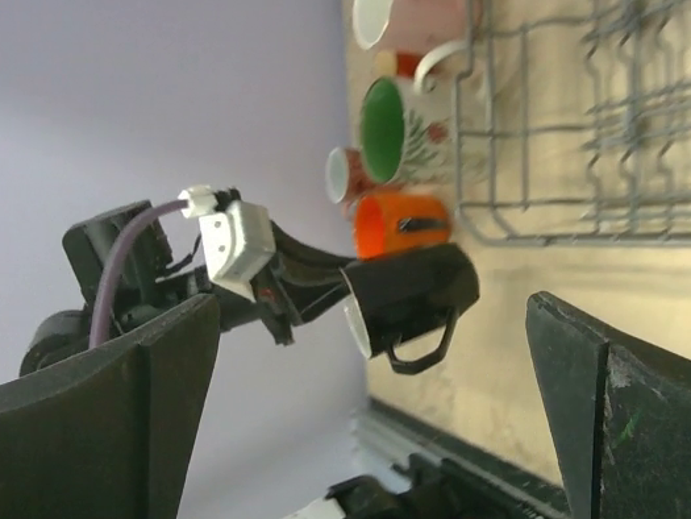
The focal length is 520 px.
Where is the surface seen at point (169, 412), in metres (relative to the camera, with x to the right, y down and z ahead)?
(-0.039, 0.034, 0.117)

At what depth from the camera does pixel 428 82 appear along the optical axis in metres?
0.465

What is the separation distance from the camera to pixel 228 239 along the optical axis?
34.9cm

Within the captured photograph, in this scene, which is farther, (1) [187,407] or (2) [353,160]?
(2) [353,160]

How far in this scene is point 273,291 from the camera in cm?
40.0

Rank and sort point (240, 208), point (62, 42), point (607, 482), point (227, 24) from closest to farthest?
point (607, 482)
point (240, 208)
point (62, 42)
point (227, 24)

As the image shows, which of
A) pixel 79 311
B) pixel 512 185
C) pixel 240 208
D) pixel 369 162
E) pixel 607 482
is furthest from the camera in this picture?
pixel 369 162

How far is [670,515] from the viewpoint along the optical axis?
0.075 meters

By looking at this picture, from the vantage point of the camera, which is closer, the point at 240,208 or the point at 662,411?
the point at 662,411

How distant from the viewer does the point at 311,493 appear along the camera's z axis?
0.844m

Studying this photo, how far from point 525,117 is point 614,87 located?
96 millimetres

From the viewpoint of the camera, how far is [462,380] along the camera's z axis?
591 millimetres

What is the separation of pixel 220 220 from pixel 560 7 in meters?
0.330

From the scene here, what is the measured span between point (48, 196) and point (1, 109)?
0.413ft

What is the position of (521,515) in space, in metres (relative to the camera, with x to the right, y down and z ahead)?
(0.175, 0.254, 0.504)

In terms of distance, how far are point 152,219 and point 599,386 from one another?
34.3 cm

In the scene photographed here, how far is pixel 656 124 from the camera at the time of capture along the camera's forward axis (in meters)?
0.342

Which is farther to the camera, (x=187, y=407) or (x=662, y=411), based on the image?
(x=187, y=407)

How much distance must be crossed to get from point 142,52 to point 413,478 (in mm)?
717

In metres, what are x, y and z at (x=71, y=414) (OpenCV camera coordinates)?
(-0.042, 0.024, 0.082)

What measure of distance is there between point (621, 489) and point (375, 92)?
0.477m

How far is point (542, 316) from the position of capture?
13.3cm

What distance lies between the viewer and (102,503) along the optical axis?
9.0 centimetres
